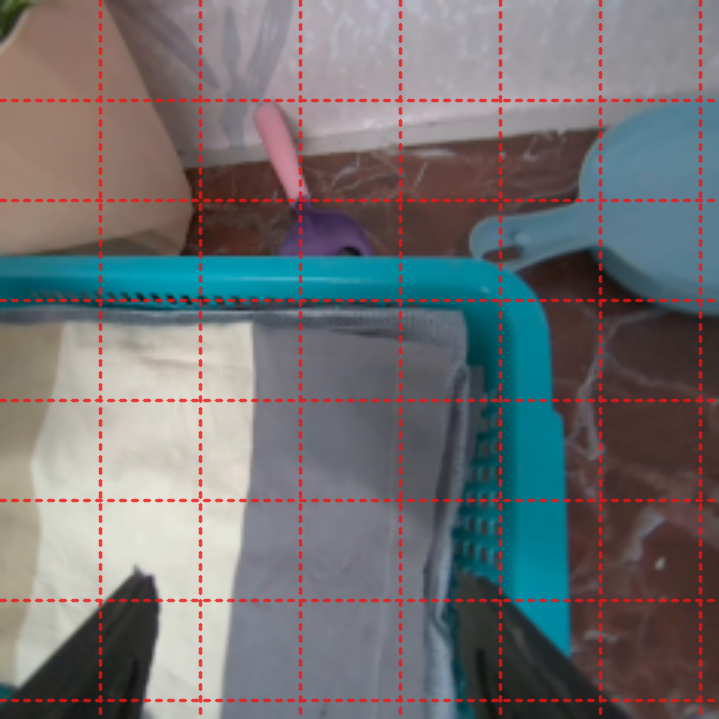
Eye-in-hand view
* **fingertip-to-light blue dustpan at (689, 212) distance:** 32 cm
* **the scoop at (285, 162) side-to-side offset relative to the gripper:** Left by 2 cm
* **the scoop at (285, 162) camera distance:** 34 cm
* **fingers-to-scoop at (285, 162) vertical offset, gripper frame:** Up by 8 cm
